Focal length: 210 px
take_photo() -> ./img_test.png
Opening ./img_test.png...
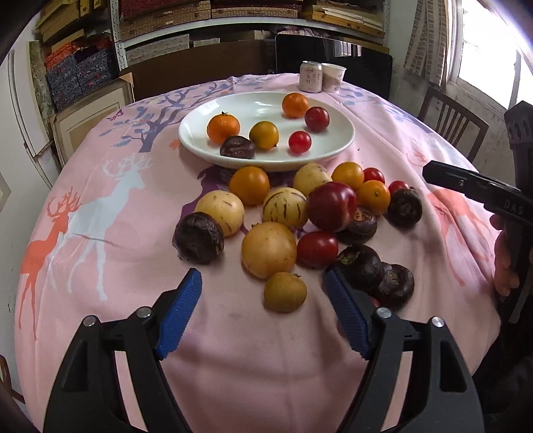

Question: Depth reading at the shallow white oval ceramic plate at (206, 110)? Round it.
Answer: 0.31 metres

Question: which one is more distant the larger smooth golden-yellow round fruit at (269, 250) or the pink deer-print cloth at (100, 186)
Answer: the pink deer-print cloth

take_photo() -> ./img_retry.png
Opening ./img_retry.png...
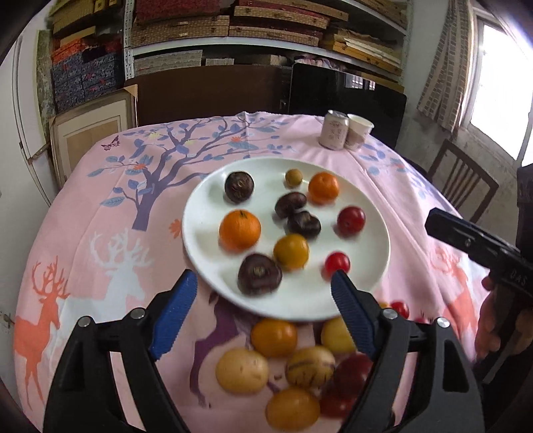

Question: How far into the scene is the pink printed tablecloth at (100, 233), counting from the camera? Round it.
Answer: 0.22 metres

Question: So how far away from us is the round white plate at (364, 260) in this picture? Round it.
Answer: 0.22 metres

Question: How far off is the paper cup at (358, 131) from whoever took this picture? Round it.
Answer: 0.44 metres

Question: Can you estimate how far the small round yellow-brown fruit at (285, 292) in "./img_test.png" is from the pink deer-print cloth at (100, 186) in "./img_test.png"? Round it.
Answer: 0.28 metres

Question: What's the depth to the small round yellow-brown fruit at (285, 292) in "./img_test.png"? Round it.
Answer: 0.12 metres

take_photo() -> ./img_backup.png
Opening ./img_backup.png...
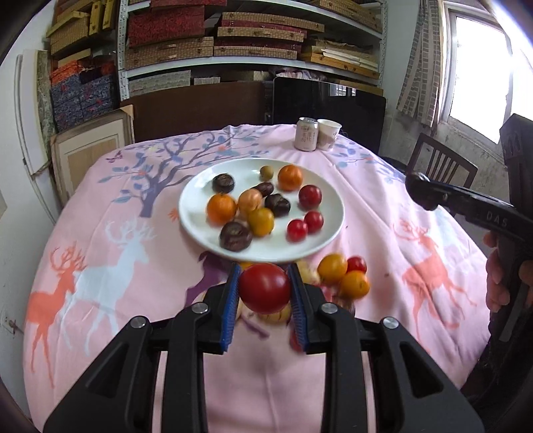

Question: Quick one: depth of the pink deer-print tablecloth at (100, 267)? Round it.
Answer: 0.22 metres

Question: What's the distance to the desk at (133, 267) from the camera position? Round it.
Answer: 0.23 metres

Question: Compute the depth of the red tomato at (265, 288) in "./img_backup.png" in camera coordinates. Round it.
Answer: 0.10 metres

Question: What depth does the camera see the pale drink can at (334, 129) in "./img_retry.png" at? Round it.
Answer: 0.43 metres

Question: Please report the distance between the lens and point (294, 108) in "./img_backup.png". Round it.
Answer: 1.14 metres

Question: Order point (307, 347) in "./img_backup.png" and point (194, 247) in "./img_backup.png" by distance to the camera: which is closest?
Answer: point (307, 347) in "./img_backup.png"

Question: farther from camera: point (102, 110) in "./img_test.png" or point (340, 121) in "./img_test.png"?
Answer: point (102, 110) in "./img_test.png"

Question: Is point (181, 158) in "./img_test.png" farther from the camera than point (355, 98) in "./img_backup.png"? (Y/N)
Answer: N

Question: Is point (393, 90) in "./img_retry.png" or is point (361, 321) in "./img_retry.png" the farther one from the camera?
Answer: point (393, 90) in "./img_retry.png"

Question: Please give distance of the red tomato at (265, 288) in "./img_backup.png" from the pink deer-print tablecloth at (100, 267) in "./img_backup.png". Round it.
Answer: 0.26 metres

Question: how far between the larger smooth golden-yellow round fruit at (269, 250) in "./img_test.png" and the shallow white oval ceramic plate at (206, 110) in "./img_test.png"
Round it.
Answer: 0.29 metres

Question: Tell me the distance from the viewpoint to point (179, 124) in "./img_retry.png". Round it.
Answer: 0.49 metres

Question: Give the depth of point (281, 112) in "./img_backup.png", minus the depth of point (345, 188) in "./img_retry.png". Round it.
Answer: 0.84 metres

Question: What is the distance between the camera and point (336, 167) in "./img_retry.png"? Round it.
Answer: 0.41 metres

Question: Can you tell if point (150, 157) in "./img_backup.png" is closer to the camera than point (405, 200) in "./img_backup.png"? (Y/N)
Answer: N

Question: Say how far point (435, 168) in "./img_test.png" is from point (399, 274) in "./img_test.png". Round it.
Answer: 0.10 metres

